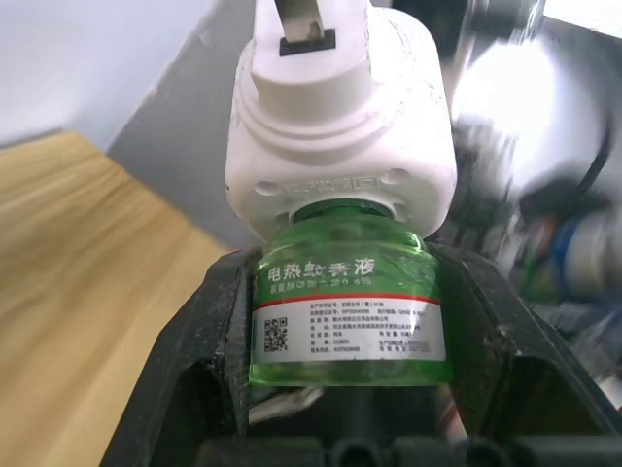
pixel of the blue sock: no blue sock in view
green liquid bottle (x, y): 344,312
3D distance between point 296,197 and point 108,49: 417 millimeters
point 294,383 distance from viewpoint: 70 millimeters
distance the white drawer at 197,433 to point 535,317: no white drawer in view
